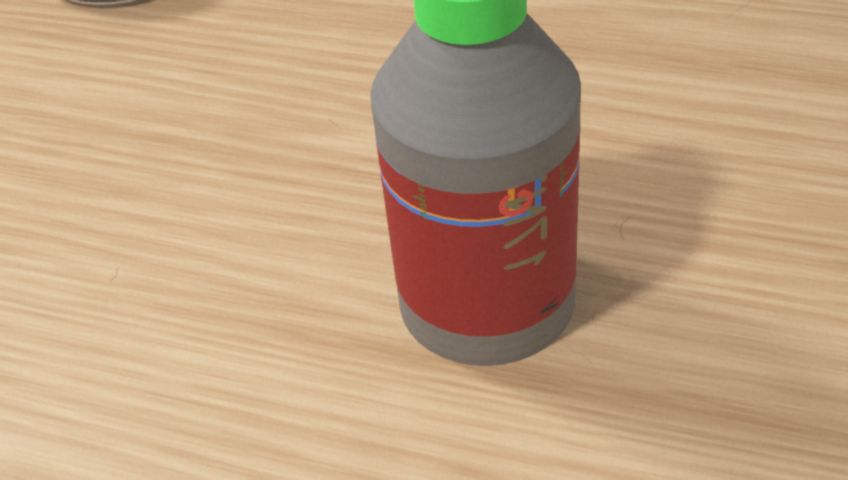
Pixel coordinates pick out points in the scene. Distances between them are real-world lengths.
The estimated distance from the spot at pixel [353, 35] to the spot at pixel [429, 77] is 20.4 centimeters.
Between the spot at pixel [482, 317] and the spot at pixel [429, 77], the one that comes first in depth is the spot at pixel [429, 77].
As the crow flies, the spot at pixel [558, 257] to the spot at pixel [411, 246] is 4.5 centimeters.
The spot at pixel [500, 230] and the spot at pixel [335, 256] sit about 9.9 centimeters from each other.
